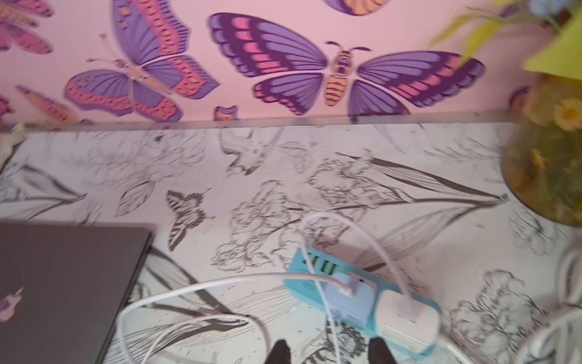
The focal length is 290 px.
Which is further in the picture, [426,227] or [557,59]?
[426,227]

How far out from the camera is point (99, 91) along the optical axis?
1.830 ft

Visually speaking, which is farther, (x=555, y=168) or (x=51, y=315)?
(x=51, y=315)

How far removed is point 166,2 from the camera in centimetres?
40.3

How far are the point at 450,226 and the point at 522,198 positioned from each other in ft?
0.30

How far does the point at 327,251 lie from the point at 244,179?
166 millimetres

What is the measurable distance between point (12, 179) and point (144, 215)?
29.1 centimetres

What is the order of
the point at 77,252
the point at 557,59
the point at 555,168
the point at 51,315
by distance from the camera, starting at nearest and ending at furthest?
the point at 557,59
the point at 555,168
the point at 51,315
the point at 77,252

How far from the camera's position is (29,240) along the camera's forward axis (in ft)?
1.49

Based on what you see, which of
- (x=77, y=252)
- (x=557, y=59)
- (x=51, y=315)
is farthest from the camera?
(x=77, y=252)

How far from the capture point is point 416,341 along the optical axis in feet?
0.66

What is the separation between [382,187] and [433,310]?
19.0 cm

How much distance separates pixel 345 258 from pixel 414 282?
3.23 inches

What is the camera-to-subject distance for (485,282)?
0.28 m

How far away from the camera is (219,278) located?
1.190 ft

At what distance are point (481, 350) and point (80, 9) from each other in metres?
0.62

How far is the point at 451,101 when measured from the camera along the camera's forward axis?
0.42 meters

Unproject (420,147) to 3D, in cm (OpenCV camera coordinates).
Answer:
(18.6, -4.6, 39.3)

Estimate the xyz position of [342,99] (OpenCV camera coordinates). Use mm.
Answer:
(85, -124, 460)

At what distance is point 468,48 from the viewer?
26.9 cm

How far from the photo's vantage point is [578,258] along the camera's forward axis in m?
0.27

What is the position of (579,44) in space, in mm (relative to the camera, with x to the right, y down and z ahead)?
(154, -69, 137)
